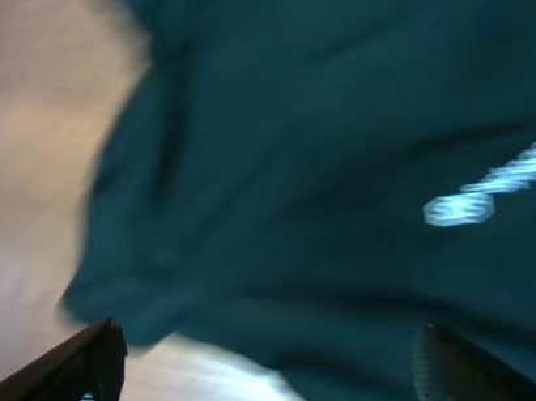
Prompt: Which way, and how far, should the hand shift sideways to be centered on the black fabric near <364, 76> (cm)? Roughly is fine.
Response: Right 6 centimeters.

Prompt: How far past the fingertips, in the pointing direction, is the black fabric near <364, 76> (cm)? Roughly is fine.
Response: Around 19 centimeters.

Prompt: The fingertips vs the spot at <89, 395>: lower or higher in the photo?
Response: Higher.

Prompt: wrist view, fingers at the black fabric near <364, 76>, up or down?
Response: Up.

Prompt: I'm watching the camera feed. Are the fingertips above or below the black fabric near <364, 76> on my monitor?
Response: Below.

